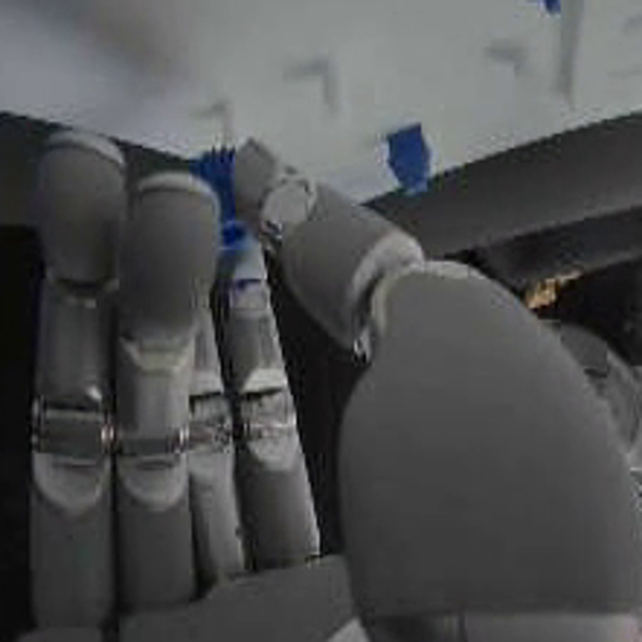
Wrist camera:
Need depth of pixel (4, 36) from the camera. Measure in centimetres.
7.1

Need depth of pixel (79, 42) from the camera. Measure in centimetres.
8.5

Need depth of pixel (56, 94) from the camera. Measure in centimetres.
9.8

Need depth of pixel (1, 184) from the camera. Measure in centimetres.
14.2

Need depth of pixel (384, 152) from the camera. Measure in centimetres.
20.6

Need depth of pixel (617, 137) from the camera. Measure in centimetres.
22.8

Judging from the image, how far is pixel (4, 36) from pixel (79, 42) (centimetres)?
2.1

